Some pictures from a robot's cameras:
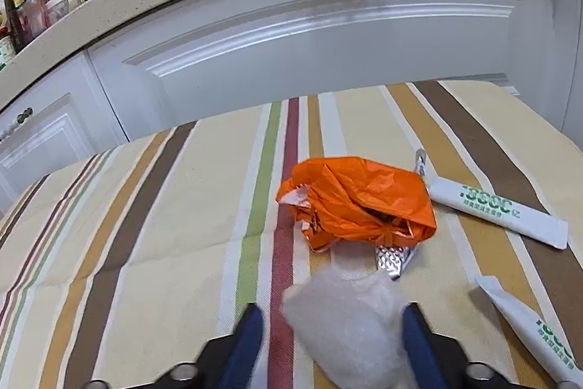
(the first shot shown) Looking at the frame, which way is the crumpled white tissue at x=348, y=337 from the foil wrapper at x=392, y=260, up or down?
down
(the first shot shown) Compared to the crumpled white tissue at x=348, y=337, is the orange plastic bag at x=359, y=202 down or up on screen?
up
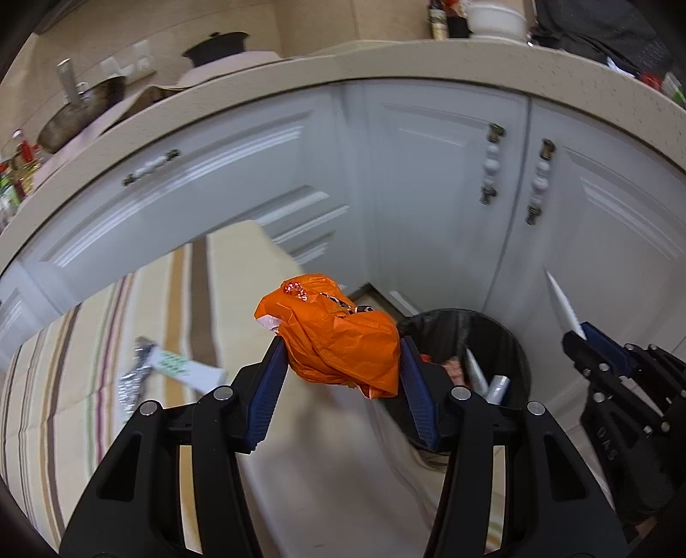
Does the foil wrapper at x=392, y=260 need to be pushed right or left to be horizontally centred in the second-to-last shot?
left
